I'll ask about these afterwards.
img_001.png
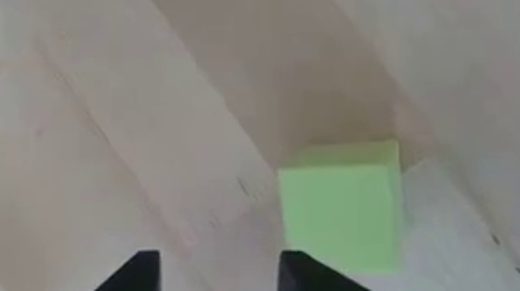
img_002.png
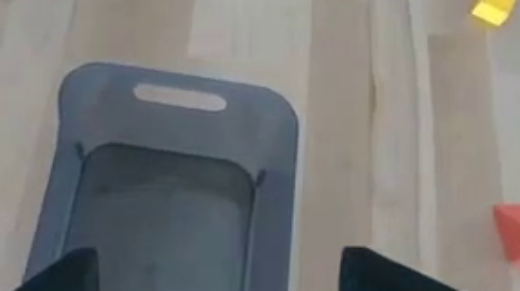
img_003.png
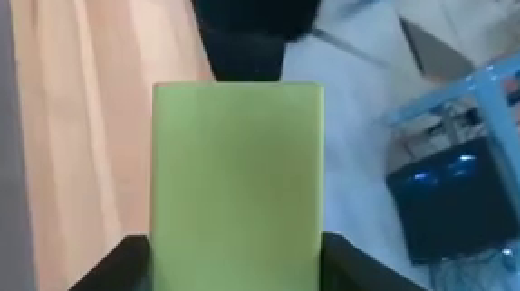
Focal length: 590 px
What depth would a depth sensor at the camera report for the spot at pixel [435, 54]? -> 441.0 centimeters
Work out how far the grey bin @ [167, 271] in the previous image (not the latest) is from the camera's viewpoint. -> 37.1 centimeters
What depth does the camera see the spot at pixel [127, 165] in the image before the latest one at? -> 40.1 centimeters
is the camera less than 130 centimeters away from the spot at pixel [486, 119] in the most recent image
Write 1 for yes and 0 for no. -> 0
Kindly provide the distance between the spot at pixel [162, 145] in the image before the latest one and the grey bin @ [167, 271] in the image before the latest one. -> 9.0 centimeters
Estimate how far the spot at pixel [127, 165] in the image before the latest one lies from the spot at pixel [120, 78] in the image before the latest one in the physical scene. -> 7.5 centimeters
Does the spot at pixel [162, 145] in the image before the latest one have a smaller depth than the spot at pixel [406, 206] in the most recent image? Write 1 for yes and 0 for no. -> 1
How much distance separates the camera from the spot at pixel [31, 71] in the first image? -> 21.8 centimeters
